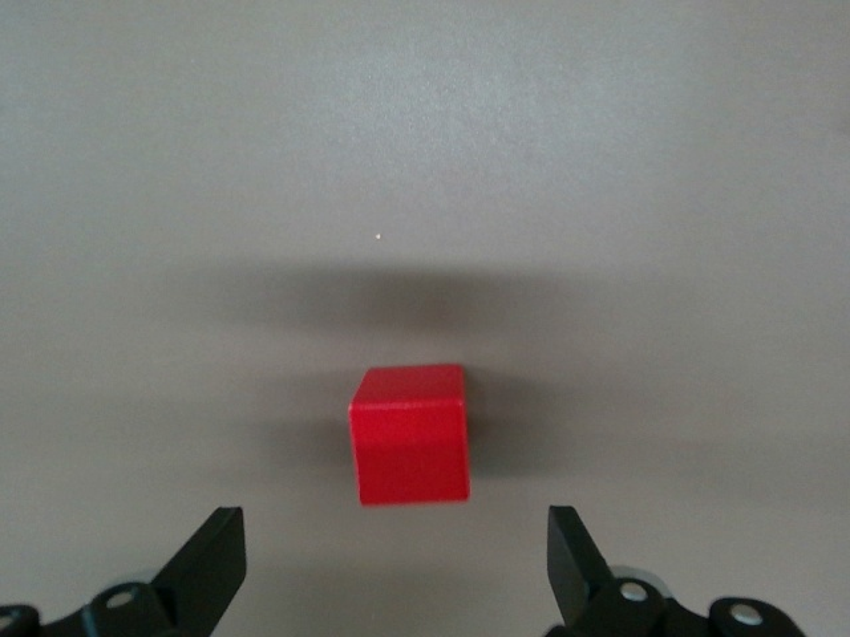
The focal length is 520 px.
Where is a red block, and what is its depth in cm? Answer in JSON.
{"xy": [405, 410], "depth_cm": 21.7}
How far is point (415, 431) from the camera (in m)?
0.22
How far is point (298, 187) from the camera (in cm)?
24.0
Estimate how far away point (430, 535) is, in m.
0.28
